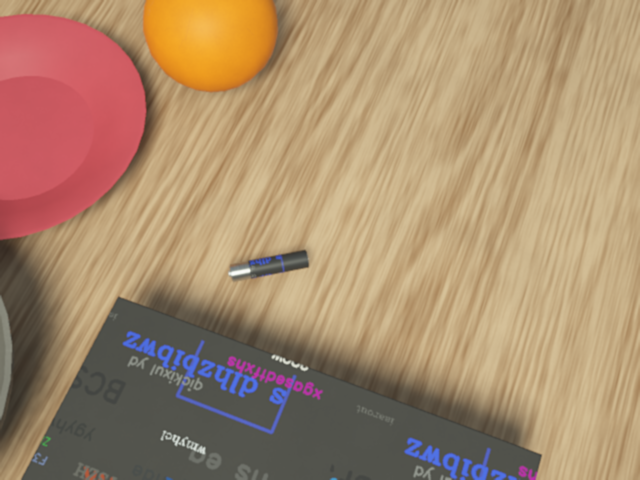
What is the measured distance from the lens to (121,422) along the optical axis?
0.383 meters

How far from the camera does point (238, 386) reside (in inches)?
15.40

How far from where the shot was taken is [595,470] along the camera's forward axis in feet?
1.376

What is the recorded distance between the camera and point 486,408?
0.433m

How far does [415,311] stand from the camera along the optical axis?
0.457 meters

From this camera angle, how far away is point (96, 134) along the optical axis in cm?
50.2

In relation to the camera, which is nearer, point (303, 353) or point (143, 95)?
point (303, 353)

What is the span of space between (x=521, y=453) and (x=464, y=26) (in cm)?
29.3

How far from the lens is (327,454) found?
37.7cm

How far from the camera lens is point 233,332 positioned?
45.2 cm

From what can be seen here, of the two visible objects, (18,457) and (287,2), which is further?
(287,2)

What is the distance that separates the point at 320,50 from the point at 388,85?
0.169 feet

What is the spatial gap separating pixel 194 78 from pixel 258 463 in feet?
0.750

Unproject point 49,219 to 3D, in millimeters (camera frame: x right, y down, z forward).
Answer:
(-151, -11, 460)

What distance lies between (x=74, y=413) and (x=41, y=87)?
23.0cm

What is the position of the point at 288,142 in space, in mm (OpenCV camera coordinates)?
(-19, -60, 506)

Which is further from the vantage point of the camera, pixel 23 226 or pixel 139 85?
pixel 139 85

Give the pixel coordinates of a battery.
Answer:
(268, 265)
